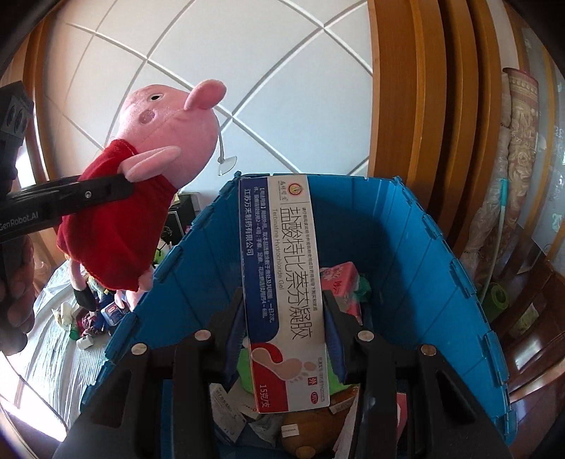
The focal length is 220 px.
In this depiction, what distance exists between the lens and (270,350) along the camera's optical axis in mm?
100

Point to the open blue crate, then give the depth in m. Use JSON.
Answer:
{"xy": [423, 254], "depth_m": 0.310}

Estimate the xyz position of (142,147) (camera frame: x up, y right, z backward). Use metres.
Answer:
(0.069, -0.106, -0.130)

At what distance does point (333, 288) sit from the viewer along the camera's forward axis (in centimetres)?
46.8

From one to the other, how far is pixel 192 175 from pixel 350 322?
156mm

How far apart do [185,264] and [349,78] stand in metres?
0.680

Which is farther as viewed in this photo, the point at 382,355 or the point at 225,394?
the point at 225,394

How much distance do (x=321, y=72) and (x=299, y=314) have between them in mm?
693

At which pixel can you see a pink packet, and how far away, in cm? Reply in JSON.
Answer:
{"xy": [340, 281], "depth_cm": 46.9}

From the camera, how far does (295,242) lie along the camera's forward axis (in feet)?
0.373

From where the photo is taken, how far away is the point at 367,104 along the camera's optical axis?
563 millimetres

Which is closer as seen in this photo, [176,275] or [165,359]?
[165,359]

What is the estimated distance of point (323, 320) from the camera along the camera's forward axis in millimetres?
104

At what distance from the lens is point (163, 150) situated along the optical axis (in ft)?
0.393

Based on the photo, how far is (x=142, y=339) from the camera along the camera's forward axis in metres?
0.184

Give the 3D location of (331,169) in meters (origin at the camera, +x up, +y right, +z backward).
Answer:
(0.239, 0.171, -0.707)

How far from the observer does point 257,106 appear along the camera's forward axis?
1.938 ft

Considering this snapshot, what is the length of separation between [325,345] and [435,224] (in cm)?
31.4

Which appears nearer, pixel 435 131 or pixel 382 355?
pixel 382 355
